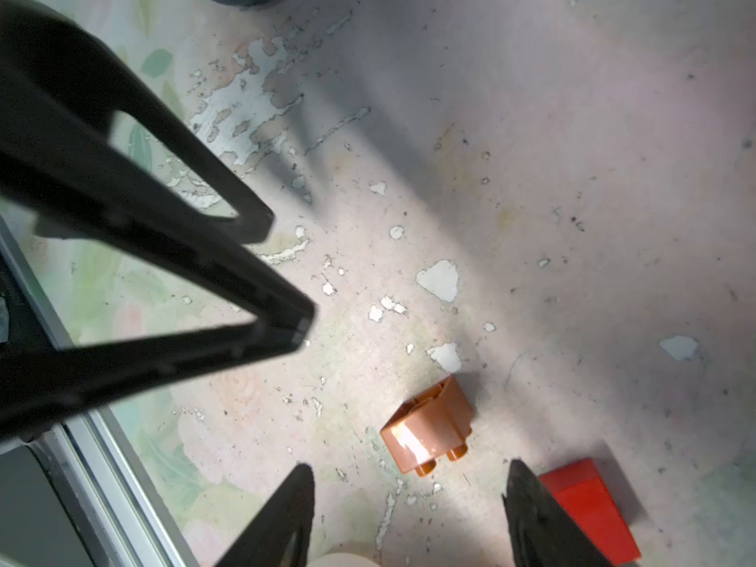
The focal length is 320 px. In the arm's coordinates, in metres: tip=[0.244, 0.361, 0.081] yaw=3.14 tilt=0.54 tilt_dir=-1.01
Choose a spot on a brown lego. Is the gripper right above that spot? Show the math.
Brown lego: pixel (426, 432)
Going straight down, the gripper lands at: (430, 421)
Offset right in the image ≈ -0.002 m
Offset up in the image ≈ -0.004 m
Image right, in the arm's axes = (cos(yaw), sin(yaw)) = (cos(3.14), sin(3.14)) = (-1.000, 0.002)
Image up, in the arm's axes = (-sin(yaw), cos(yaw)) = (-0.002, -1.000)
Move = offset right × image right + offset up × image up = -0.002 × (-1.000, 0.002) + (-0.004) × (-0.002, -1.000) = (0.002, 0.004) m
New position = tip + move = (0.244, 0.361) + (0.002, 0.004) = (0.246, 0.365) m
Distance to move = √(0.002² + 0.004²) = 0.004 m
Lined up (within 0.02 m)? 0.004 < 0.02, so yes
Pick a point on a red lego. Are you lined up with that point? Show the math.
Red lego: pixel (574, 483)
Going straight down, the gripper lands at: (430, 421)
Offset right in the image ≈ 0.057 m
Offset up in the image ≈ -0.022 m
Image right, in the arm's axes = (cos(yaw), sin(yaw)) = (cos(3.14), sin(3.14)) = (-1.000, 0.002)
Image up, in the arm's axes = (-sin(yaw), cos(yaw)) = (-0.002, -1.000)
Move = offset right × image right + offset up × image up = 0.057 × (-1.000, 0.002) + (-0.022) × (-0.002, -1.000) = (-0.057, 0.022) m
New position = tip + move = (0.244, 0.361) + (-0.057, 0.022) = (0.187, 0.383) m
Distance to move = √((-0.057)² + 0.022²) = 0.061 m
Lined up (within 0.02 m)? 0.061 ≥ 0.02, so no
